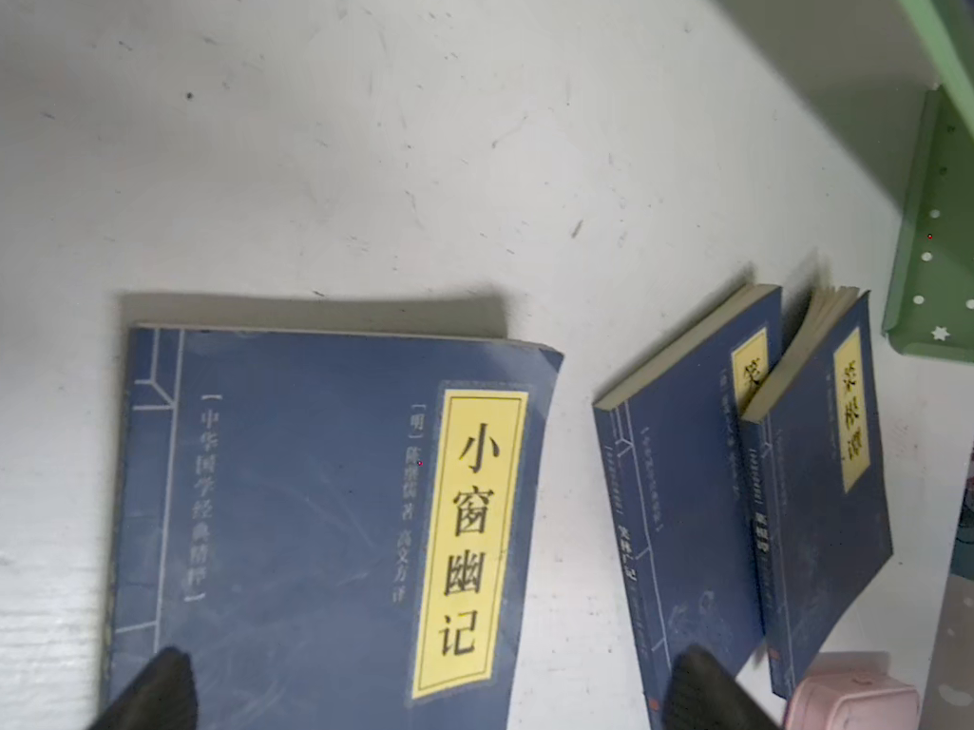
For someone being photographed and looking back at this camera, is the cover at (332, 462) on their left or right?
right
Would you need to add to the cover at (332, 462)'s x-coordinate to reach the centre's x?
yes
